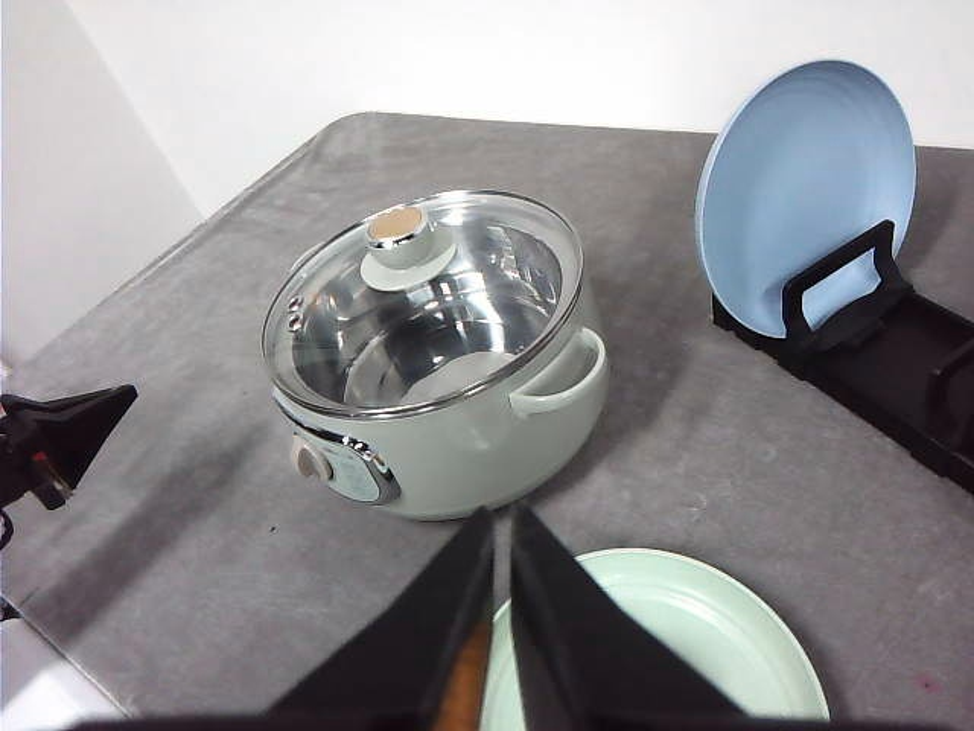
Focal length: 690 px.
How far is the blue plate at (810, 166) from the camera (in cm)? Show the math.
Actual size ≈ 19.3 cm
Edges: (703, 264), (903, 113)
Apparent size = √((903 − 703)² + (264 − 113)²) = 251 px
Distance from the camera = focal length × actual size / apparent size = 690 × 19.3 / 251 = 53.1 cm
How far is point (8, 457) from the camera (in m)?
0.46
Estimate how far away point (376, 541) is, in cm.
52.0
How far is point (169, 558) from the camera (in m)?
0.56
